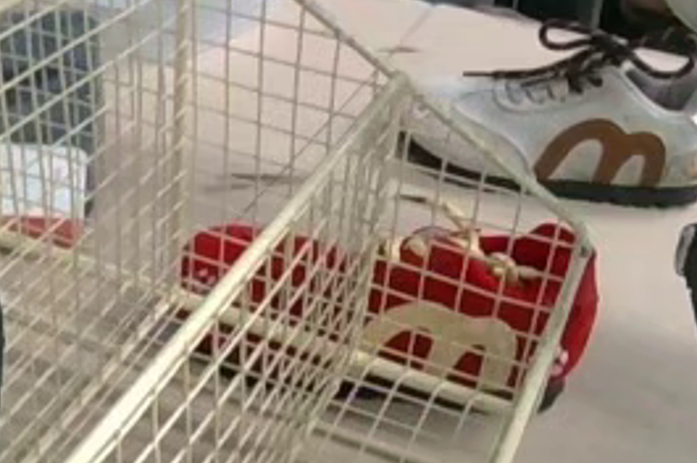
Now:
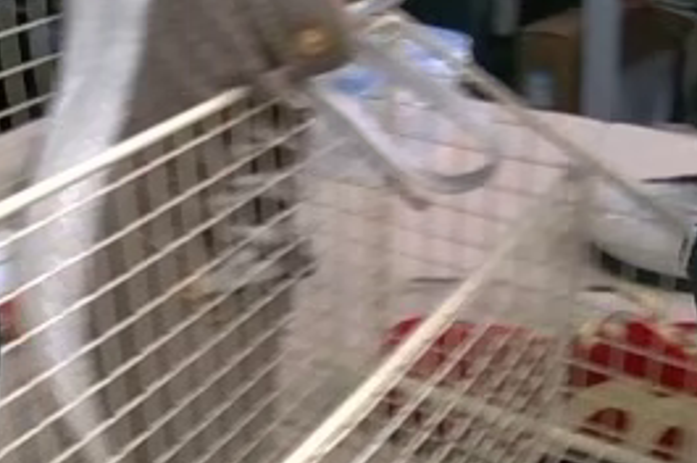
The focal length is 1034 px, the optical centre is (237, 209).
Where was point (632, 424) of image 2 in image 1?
[431, 348]
